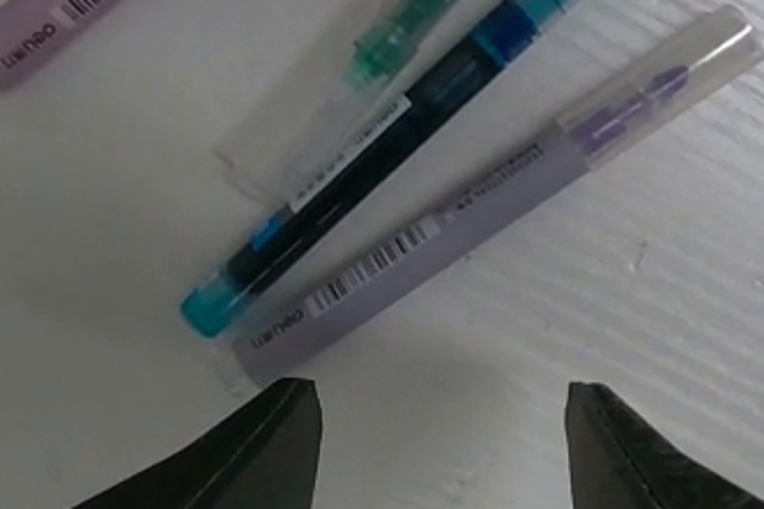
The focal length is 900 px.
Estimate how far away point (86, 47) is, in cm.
17.0
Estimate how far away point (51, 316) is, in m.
0.178
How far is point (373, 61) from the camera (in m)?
0.168
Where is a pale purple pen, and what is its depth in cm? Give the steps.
Pixel: (714, 51)
Edge pixels: (227, 374), (749, 28)
Apparent span = sqrt((749 - 227)^2 + (374 - 28)^2) = 626 px
Actual span ≈ 12.1 cm
Distance from the camera = focal length * actual span / apparent span = 900 * 12.1 / 626 = 17.4 cm
